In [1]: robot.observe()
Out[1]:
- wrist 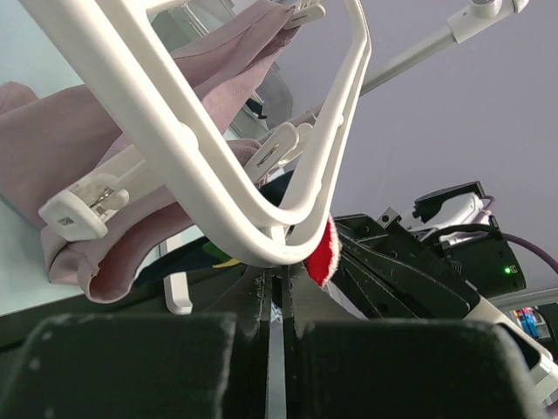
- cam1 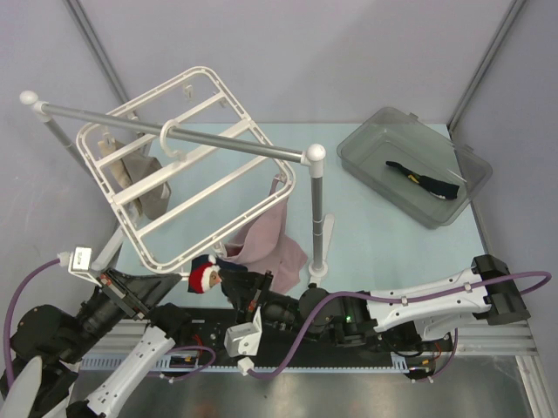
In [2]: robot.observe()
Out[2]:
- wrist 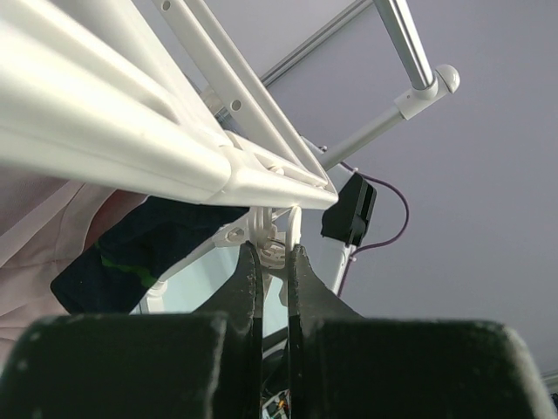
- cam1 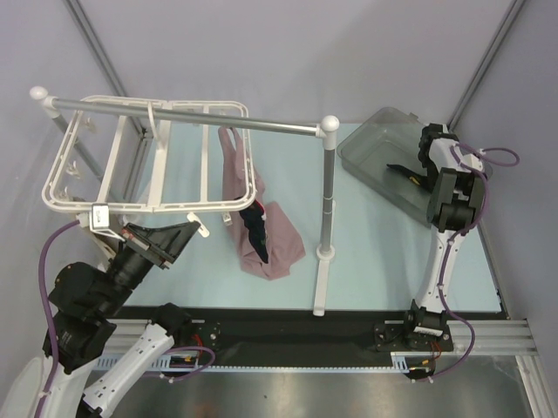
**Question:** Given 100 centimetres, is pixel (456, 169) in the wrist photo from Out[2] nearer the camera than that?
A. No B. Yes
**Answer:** B

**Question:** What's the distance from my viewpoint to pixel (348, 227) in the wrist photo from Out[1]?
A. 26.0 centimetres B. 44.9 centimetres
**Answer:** A

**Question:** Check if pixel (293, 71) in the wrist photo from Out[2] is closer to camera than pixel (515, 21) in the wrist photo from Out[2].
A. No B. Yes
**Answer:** A

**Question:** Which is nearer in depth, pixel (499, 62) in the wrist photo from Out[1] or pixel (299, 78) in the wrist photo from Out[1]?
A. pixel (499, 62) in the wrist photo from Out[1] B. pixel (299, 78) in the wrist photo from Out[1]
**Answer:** A

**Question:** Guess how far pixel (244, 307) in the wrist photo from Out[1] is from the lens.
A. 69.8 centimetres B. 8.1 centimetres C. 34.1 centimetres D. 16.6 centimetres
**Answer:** B

